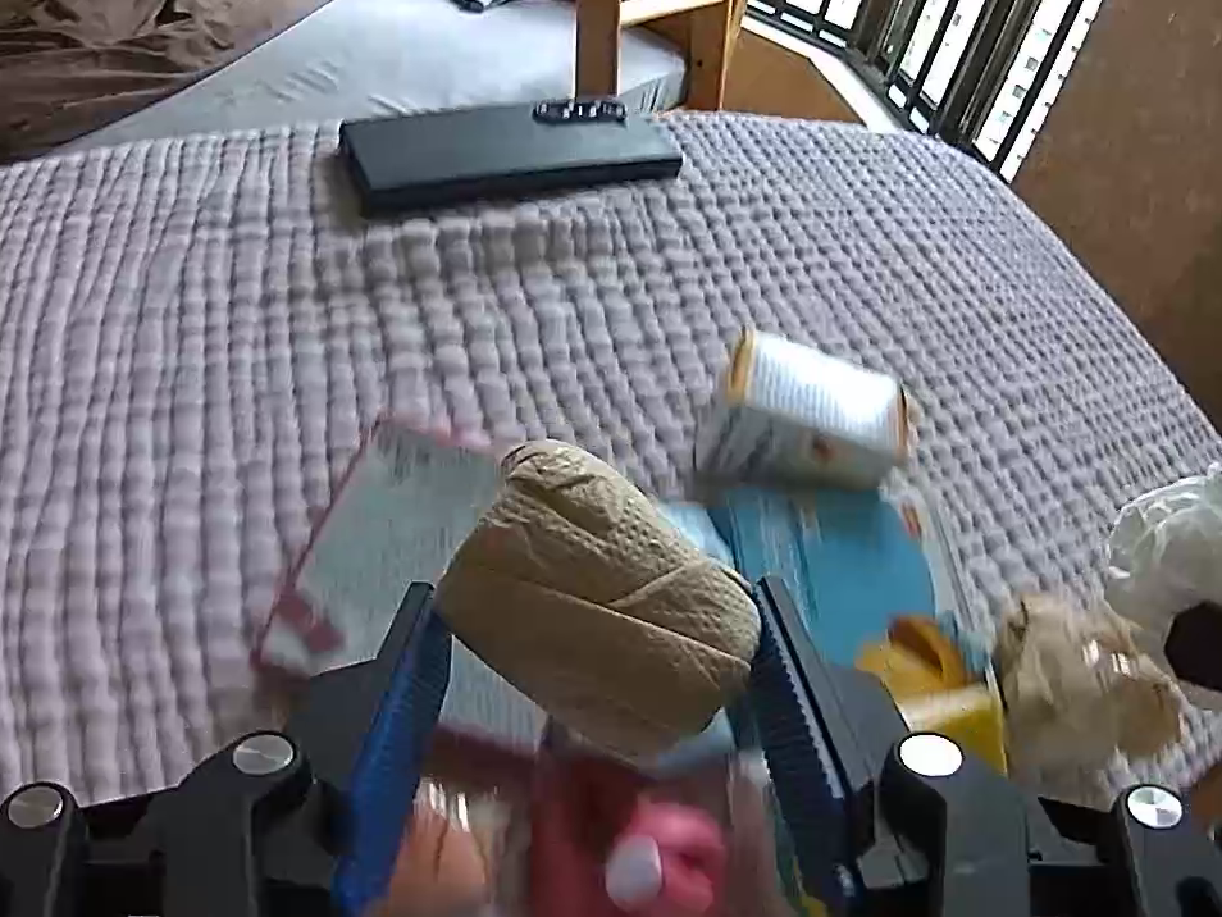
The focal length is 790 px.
- Hauling the tan paper roll over to the pink-edged packet at (373, 560), which side of the tan paper roll is the trailing side, right or left?
- right
- If I put my fingers on the left side of the pink-edged packet at (373, 560), from the camera's view, are they between the pink-edged packet at (373, 560) and the red-pink wrapper?
- no
- For a person standing opposite the camera and facing it, which side of the blue packet at (840, 573) is the red-pink wrapper on from their point of view, left or right?
- right
- Scanning the image column by column from right to left, which do you reach first, the blue packet at (840, 573) or the tan paper roll?
- the blue packet
